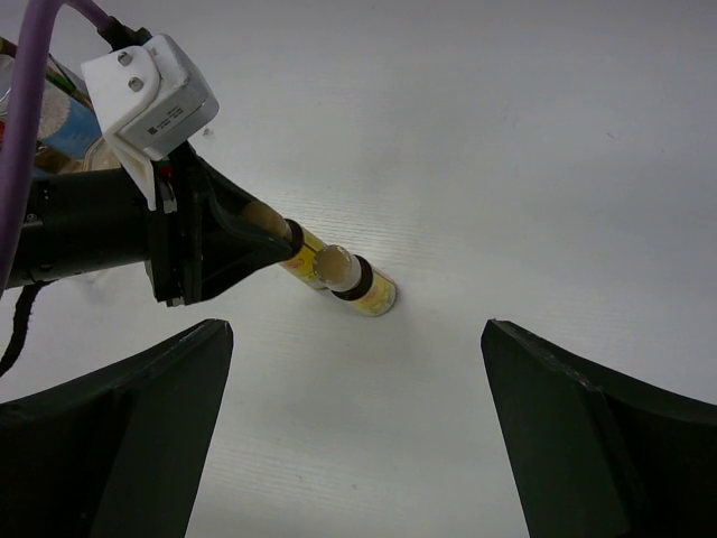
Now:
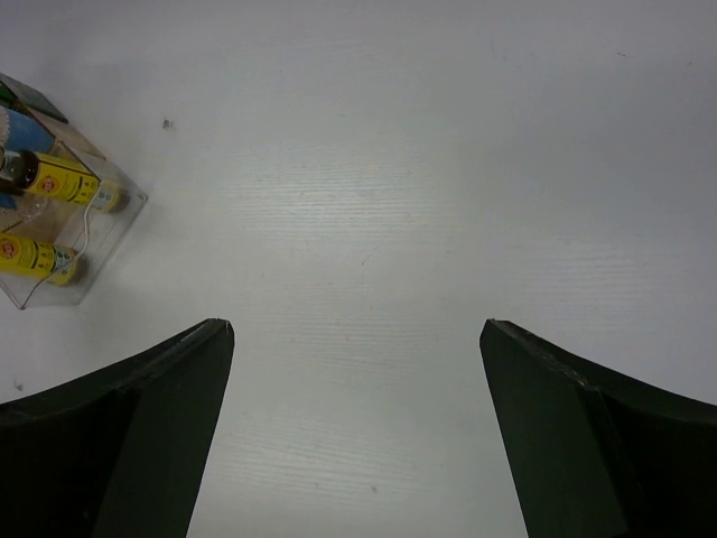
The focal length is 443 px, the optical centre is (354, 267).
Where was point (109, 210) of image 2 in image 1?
hidden
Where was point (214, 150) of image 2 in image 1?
[248, 162]
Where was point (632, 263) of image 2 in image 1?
[604, 308]
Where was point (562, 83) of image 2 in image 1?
[560, 150]
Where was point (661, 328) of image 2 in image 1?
[623, 366]
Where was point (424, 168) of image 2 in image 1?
[435, 204]
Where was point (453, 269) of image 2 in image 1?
[450, 294]
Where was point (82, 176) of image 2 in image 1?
hidden
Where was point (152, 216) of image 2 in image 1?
hidden
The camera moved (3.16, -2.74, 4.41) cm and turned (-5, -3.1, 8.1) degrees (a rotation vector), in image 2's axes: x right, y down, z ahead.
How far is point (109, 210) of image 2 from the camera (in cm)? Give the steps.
Match in image 1: hidden, so can't triangulate
Depth by eye ≈ 46.6 cm
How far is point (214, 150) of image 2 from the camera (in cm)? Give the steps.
Match in image 1: (248, 162)
Lens distortion: small
With the camera's turn undone = (248, 162) rotated by (5, 3.1, -8.1) degrees = (254, 137)
Shift in x = 254 − 214 = 40 px
Pixels from centre = 254 − 354 = -100 px
Depth = (focal length × move right − pixels from centre × move ahead) / shift = (443 × 3.16 − (-100) × 4.41) / 40 = (1399.88 − (-441)) / 40 = 1840.88 / 40 = 46.0 cm
